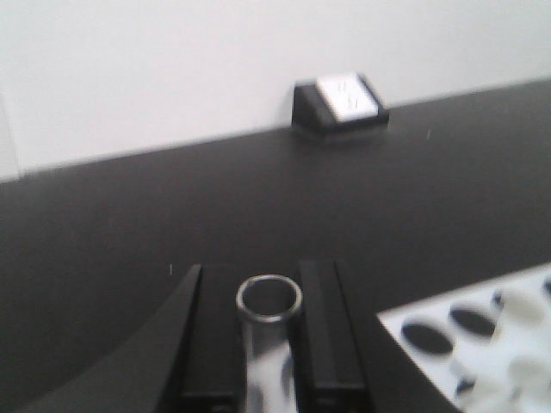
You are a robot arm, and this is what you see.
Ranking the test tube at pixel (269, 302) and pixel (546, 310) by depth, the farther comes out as pixel (546, 310).
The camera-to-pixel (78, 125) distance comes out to 56 cm.
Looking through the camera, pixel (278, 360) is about 10 cm away.
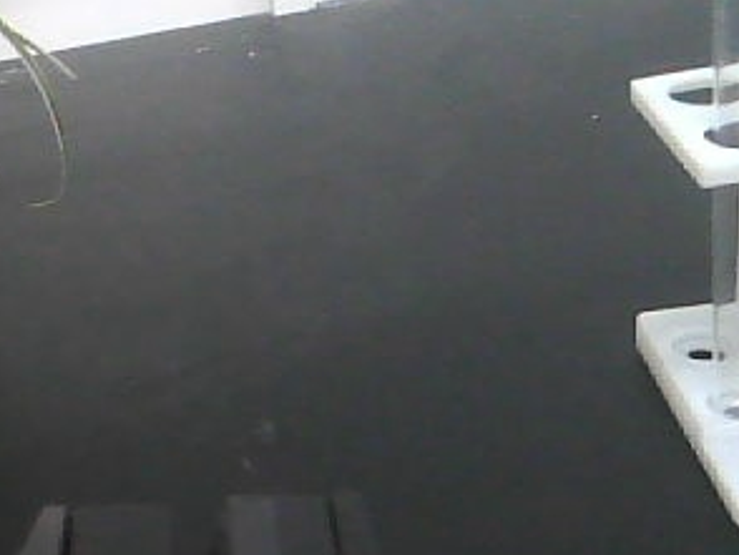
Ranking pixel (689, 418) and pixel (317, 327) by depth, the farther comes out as pixel (317, 327).
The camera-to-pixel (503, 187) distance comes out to 56 cm.
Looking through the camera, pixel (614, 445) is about 39 cm away.
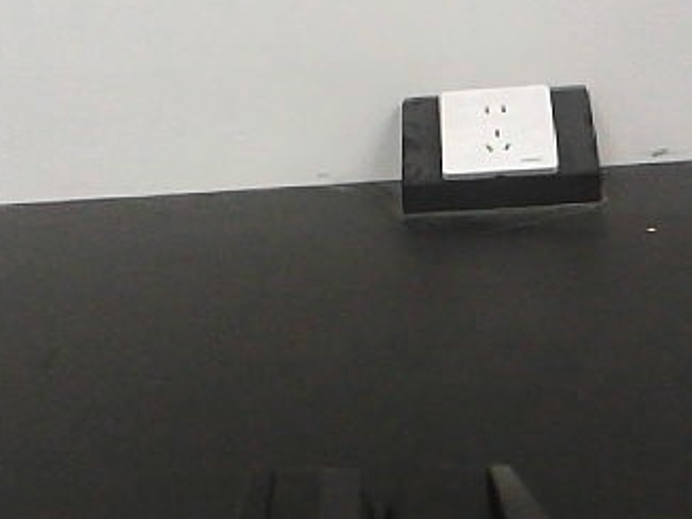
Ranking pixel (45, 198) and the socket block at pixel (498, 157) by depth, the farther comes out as pixel (45, 198).
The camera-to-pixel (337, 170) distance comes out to 87 cm.
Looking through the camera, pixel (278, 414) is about 51 cm away.
